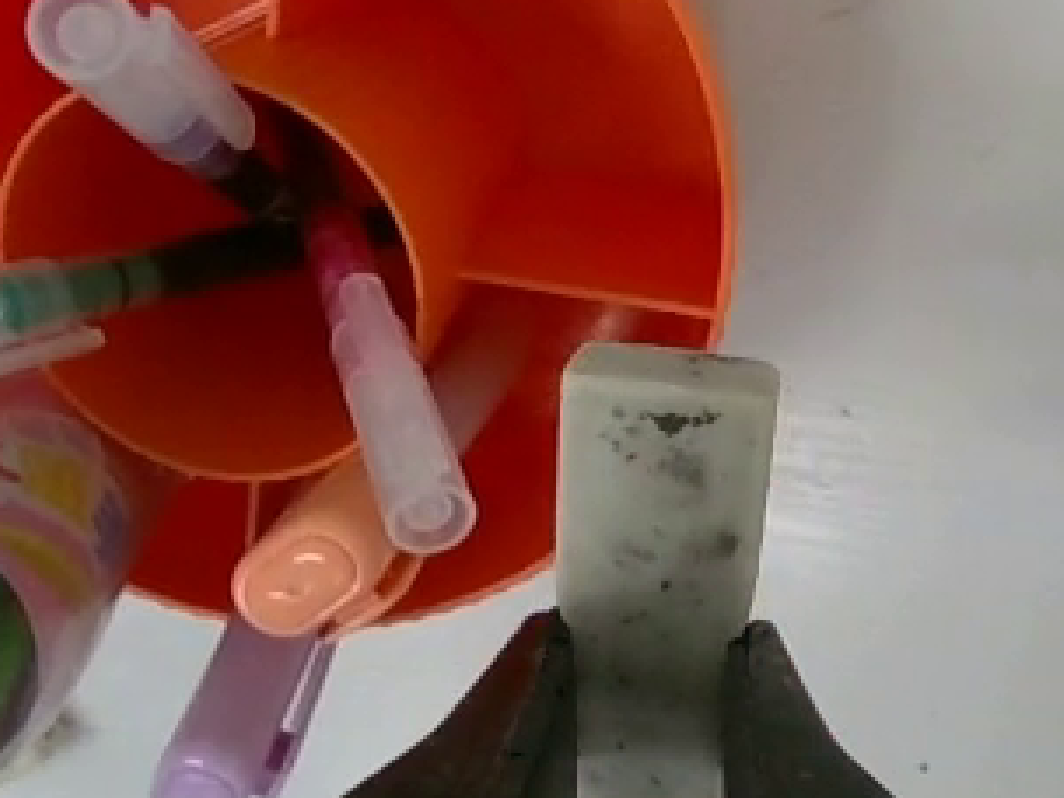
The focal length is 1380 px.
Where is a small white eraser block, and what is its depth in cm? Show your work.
Pixel: (663, 428)
Edges: (559, 584), (751, 605)
Apparent span = √((751 - 559)² + (605 - 584)²) = 193 px
Actual span ≈ 2.0 cm
Depth = focal length × actual span / apparent span = 1380 × 2.0 / 193 = 14.3 cm
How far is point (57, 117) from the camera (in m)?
0.187
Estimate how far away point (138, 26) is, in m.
0.147
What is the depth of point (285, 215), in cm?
22.7
